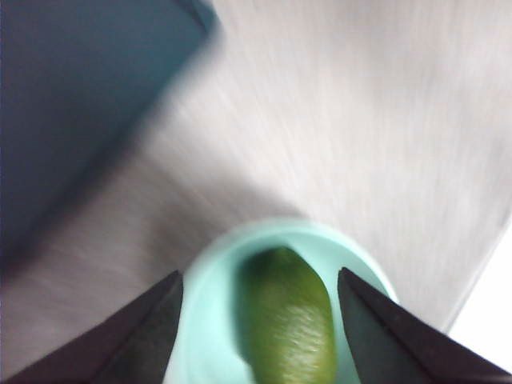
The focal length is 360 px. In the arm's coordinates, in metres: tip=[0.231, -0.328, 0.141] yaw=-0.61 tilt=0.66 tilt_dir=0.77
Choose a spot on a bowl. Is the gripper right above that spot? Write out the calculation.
Bowl: pixel (201, 321)
Where the gripper would land: (242, 288)
Gap right in the picture: about -0.023 m
Gap up in the picture: about -0.017 m
Picture right, in the arm's axes = (cos(yaw), sin(yaw)) = (cos(-0.61), sin(-0.61)) = (0.820, -0.573)
Picture up, in the arm's axes = (-sin(yaw), cos(yaw)) = (0.573, 0.820)
Move = gap right * picture right + gap up * picture up = -0.023 * (0.820, -0.573) + (-0.017) * (0.573, 0.820) = (-0.029, -0.001) m
Goal = tip + move = (0.231, -0.328) + (-0.029, -0.001) = (0.202, -0.329) m
Distance to move = sqrt((-0.029)^2 + (-0.001)^2) = 0.029 m
Lined up (within 0.02 m)? 0.029 >= 0.02, so no
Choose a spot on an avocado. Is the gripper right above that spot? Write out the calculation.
Avocado: pixel (288, 321)
Where the gripper would land: (242, 288)
Gap right in the picture: about 0.021 m
Gap up in the picture: about -0.017 m
Picture right, in the arm's axes = (cos(yaw), sin(yaw)) = (cos(-0.61), sin(-0.61)) = (0.820, -0.573)
Picture up, in the arm's axes = (-sin(yaw), cos(yaw)) = (0.573, 0.820)
Move = gap right * picture right + gap up * picture up = 0.021 * (0.820, -0.573) + (-0.017) * (0.573, 0.820) = (0.007, -0.026) m
Goal = tip + move = (0.231, -0.328) + (0.007, -0.026) = (0.238, -0.354) m
Distance to move = sqrt(0.007^2 + (-0.026)^2) = 0.027 m
Lined up (within 0.02 m)? 0.027 >= 0.02, so no
